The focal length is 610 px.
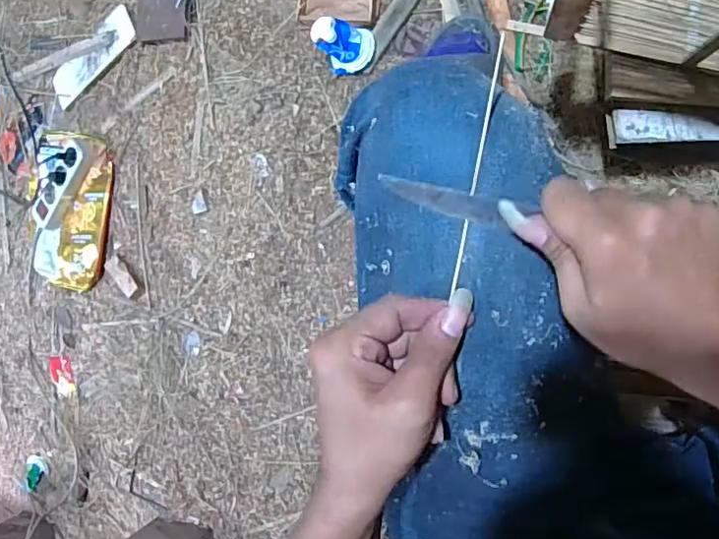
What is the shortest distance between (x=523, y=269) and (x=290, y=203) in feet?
1.982

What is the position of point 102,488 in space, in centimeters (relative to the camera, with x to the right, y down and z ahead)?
(-52.2, 44.0, 108.3)

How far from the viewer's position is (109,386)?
105.8 cm

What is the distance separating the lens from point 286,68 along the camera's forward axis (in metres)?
0.889

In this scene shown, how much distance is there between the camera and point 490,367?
0.351m

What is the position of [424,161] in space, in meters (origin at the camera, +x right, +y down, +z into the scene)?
(0.035, -0.059, 0.330)

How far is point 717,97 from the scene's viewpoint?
0.503 meters

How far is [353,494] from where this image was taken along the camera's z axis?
0.322 metres

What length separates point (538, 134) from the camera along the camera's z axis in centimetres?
33.8

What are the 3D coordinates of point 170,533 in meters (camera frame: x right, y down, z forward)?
(-0.335, 0.454, 0.939)

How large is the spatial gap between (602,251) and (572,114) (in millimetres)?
532

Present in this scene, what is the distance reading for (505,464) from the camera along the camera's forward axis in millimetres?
369

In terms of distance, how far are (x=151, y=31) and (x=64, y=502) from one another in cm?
95.0

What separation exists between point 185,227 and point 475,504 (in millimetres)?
737

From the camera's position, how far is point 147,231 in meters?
1.002

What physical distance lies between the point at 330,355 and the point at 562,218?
0.140 metres

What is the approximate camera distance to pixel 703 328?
26.5 centimetres
